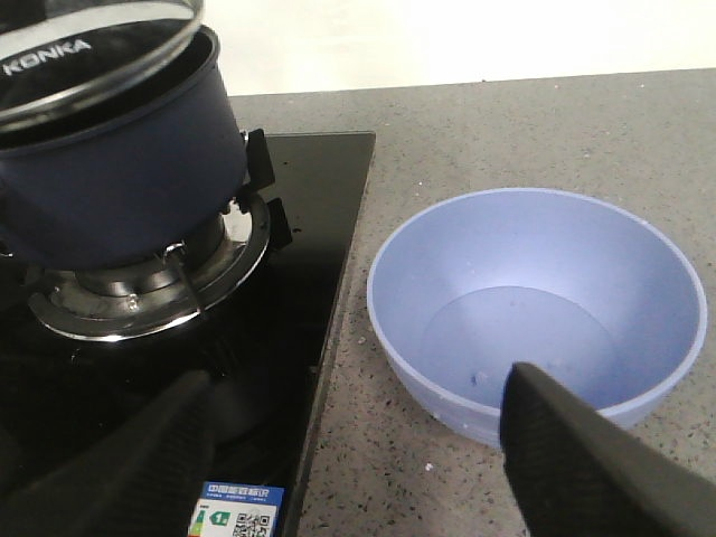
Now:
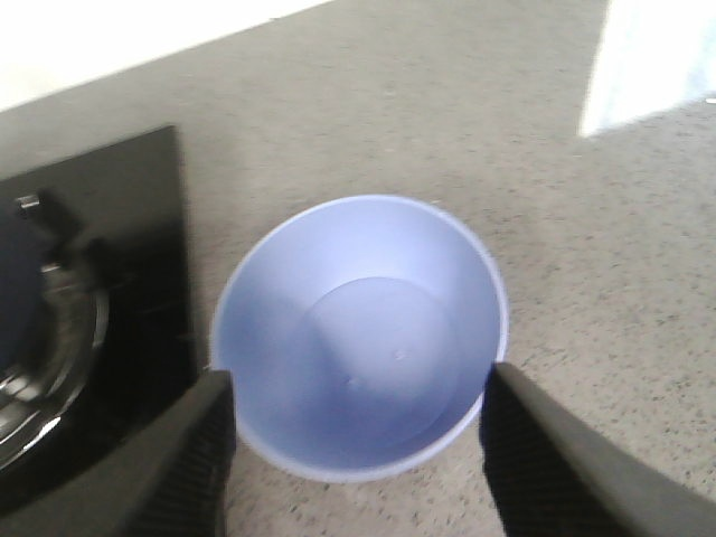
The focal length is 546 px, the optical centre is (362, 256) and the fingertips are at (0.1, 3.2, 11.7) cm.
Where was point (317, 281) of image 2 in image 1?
[475, 272]
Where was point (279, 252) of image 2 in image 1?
[446, 225]
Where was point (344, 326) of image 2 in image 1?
[490, 323]
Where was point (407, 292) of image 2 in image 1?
[570, 311]
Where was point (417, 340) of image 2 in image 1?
[574, 359]
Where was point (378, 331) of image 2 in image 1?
[527, 339]
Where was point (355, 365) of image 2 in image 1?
[494, 362]
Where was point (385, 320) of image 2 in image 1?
[537, 331]
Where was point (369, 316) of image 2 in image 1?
[521, 322]
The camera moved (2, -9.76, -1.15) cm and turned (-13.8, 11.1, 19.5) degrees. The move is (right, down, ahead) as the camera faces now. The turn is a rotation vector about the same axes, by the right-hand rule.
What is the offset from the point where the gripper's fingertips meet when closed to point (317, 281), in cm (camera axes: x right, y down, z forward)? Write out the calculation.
In image 1: (475, 272)
Lens distortion: small
Corrected for the turn = (475, 272) rotated by (13.8, -11.1, -19.5) degrees = (347, 120)
Parallax in y = 120 - 281 = -161 px
Pixels from centre = 120 - 256 = -136 px
Depth = (focal length * move down - pixels from centre * move ahead) / parallax = (546 * (-9.76) - (-136) * (-1.15)) / (-161) = (-5328.96 - 156.4) / (-161) = -5485.36 / (-161) = 34.1 cm
Right of the camera = (x - centre x) * depth / focal length = (317 - 362) * 34.1 / 546 = -2.8 cm
Down from the camera = (y - centre y) * depth / focal length = (281 - 256) * 34.1 / 546 = 1.6 cm
From the fingertips = (right, down, depth) - fingertips = (-2.8, 1.6, 34.1) - (0.1, 3.2, 11.7) = (-2.9, -1.6, 22.4) cm
Between the fingers? no
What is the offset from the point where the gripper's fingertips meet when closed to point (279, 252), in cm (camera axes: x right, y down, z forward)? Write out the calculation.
In image 1: (446, 225)
Lens distortion: small
Corrected for the turn = (446, 225) rotated by (13.8, -11.1, -19.5) degrees = (304, 82)
Parallax in y = 82 - 252 = -170 px
Pixels from centre = 82 - 256 = -174 px
Depth = (focal length * move down - pixels from centre * move ahead) / parallax = (546 * (-9.76) - (-174) * (-1.15)) / (-170) = (-5328.96 - 200.1) / (-170) = -5529.06 / (-170) = 32.5 cm
Right of the camera = (x - centre x) * depth / focal length = (279 - 362) * 32.5 / 546 = -4.9 cm
Down from the camera = (y - centre y) * depth / focal length = (252 - 256) * 32.5 / 546 = -0.2 cm
From the fingertips = (right, down, depth) - fingertips = (-4.9, -0.2, 32.5) - (0.1, 3.2, 11.7) = (-5.0, -3.4, 20.8) cm
Between the fingers? no
